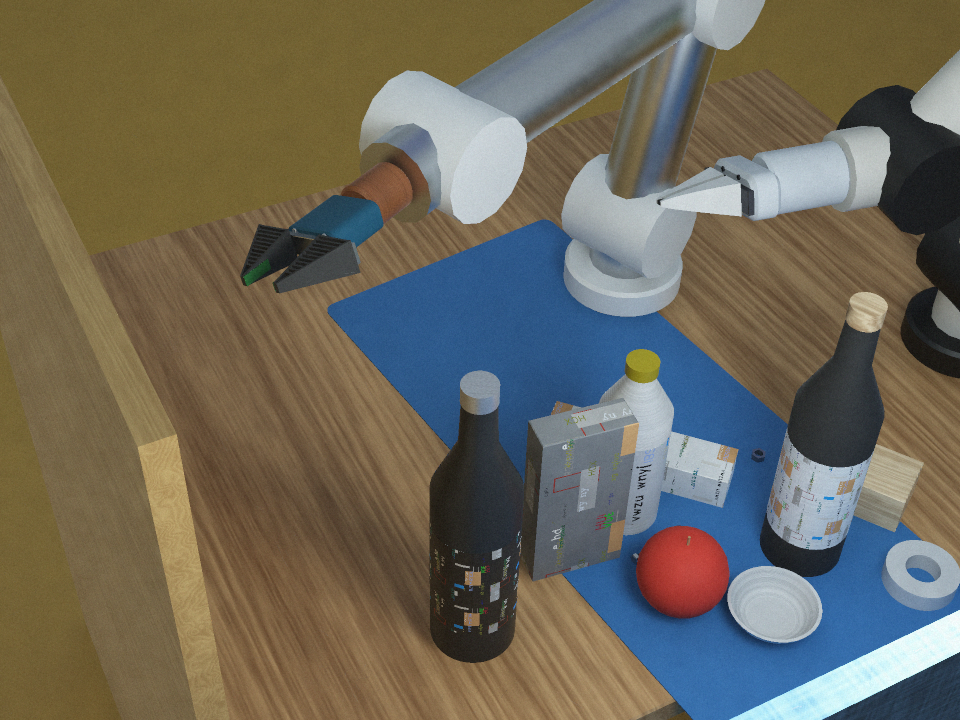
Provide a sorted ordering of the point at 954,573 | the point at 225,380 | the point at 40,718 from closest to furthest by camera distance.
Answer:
1. the point at 954,573
2. the point at 225,380
3. the point at 40,718

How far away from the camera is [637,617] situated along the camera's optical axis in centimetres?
122.8

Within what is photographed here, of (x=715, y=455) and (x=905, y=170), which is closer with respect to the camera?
(x=905, y=170)

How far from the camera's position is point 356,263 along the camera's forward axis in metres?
1.082

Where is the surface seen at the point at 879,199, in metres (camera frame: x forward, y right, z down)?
(1.227, 0.360, -0.144)

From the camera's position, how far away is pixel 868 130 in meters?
1.221

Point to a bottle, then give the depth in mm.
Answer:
[475,532], 1070 mm

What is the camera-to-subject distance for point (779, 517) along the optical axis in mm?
1238

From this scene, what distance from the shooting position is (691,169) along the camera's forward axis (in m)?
1.746

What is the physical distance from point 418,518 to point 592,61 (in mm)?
461

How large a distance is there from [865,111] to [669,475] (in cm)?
38.6

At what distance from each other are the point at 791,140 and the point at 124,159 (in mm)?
1583

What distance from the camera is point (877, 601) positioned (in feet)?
4.091

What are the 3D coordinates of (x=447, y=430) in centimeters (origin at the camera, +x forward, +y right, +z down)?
(139.4, -3.3, 7.2)

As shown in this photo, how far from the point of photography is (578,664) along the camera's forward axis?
1.191 metres

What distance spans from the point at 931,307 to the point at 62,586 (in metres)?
1.316

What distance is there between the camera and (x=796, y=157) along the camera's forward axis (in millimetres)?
1206

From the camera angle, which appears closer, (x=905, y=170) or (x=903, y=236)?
(x=905, y=170)
